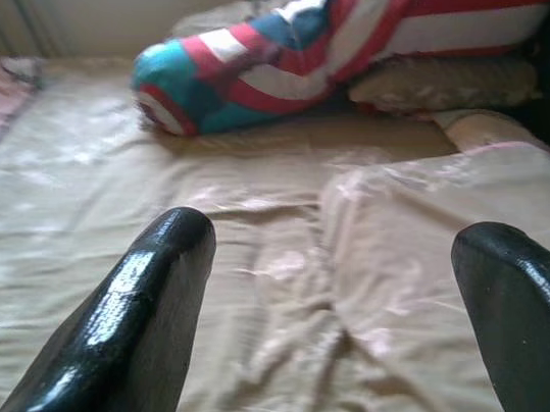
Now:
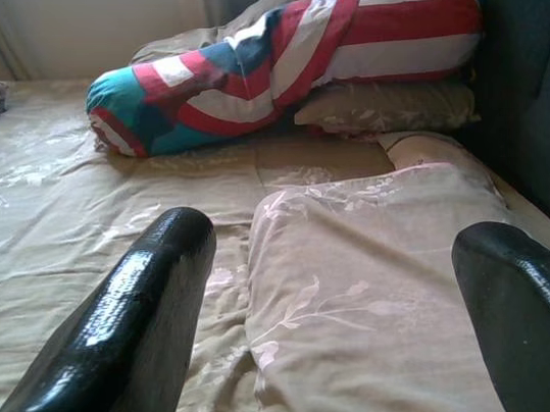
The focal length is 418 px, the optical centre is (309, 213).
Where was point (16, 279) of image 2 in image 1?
[84, 262]
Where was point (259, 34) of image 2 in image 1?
[316, 5]
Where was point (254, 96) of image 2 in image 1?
[309, 72]
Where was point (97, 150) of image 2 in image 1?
[142, 129]
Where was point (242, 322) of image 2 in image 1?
[327, 307]
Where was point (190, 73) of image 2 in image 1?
[242, 48]
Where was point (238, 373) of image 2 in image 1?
[331, 360]
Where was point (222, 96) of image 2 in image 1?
[276, 72]
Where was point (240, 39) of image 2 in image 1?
[294, 11]
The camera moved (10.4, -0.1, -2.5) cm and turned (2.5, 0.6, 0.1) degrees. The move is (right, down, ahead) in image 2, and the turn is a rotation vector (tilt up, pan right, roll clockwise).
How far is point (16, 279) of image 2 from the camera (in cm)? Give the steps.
Match in image 1: (84, 262)
Lens distortion: small
With the camera's turn undone = (84, 262) rotated by (-2.5, -0.6, -0.1) degrees = (77, 281)
Disparity in x = 77 - 16 = 61 px
Pixels from centre = 77 - 309 = -232 px
Depth = (focal length × move right - pixels from centre × move ahead) / disparity = (418 × 10.4 - (-232) × (-2.5)) / 61 = (4347.2 - 580) / 61 = 3767.2 / 61 = 61.8 cm
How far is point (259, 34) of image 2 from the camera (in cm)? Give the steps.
Match in image 1: (316, 5)
Lens distortion: small
With the camera's turn undone = (316, 5) rotated by (-2.5, -0.6, -0.1) degrees = (311, 27)
Disparity in x = 311 - 259 = 52 px
Pixels from centre = 311 - 309 = 2 px
Depth = (focal length × move right - pixels from centre × move ahead) / disparity = (418 × 10.4 - 2 × (-2.5)) / 52 = (4347.2 - (-5)) / 52 = 4352.2 / 52 = 83.7 cm
